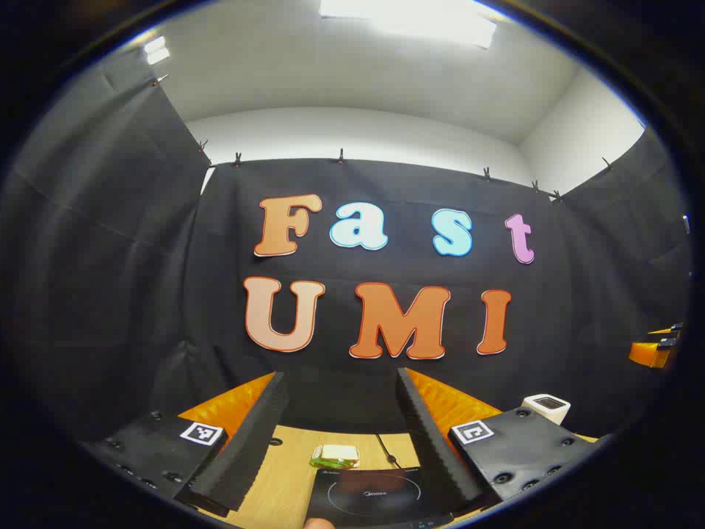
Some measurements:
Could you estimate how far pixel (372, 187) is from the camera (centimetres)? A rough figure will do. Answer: approximately 102 cm
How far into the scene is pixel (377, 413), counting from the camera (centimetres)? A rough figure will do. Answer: approximately 71 cm
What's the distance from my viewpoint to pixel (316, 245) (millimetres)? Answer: approximately 887 mm
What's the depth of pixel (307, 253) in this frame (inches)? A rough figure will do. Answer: approximately 34 in
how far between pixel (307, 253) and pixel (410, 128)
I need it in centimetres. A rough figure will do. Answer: approximately 199 cm
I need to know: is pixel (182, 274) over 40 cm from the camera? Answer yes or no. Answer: yes
